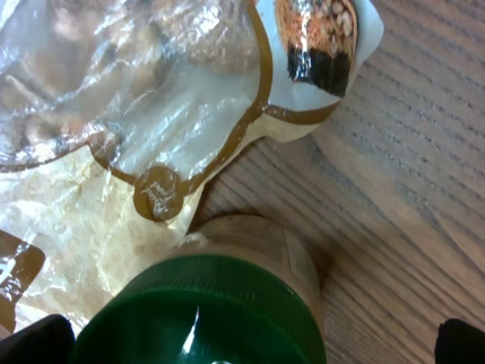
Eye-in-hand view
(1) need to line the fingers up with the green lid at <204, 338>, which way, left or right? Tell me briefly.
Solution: From the hand's current position, the green lid at <204, 338> is to the left.
